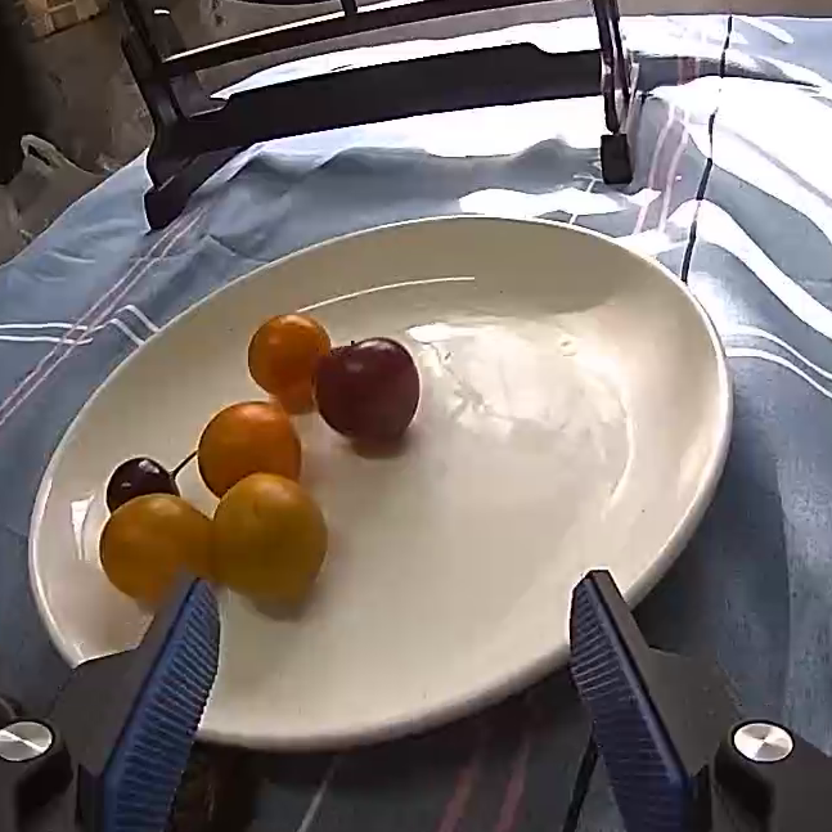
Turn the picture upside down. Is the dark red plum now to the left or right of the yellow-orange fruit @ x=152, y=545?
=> left
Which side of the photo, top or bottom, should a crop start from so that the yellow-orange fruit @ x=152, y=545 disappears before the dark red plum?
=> bottom
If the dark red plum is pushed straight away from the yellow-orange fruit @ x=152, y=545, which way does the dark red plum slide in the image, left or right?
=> right
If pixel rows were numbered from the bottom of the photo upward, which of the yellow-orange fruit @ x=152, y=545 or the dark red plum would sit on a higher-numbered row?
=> the dark red plum
